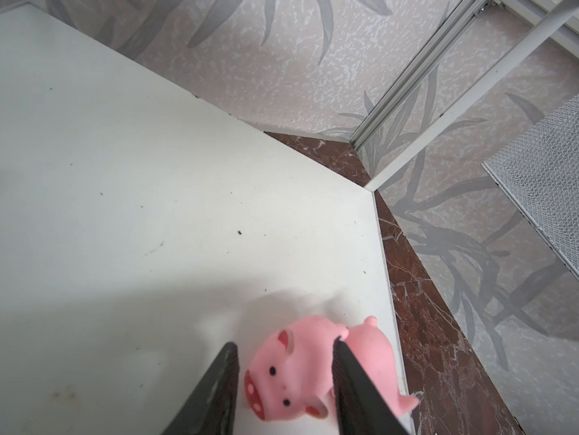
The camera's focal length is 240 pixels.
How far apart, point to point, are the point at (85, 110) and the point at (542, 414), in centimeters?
Somewhere around 76.6 centimeters.
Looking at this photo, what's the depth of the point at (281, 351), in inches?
The point at (281, 351) sits about 3.9 inches away.
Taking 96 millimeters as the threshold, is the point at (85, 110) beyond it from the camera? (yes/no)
yes
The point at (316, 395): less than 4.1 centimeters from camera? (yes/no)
no
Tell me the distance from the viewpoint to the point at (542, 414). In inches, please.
It's 17.8 inches away.
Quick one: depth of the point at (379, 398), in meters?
That's 0.066 meters.
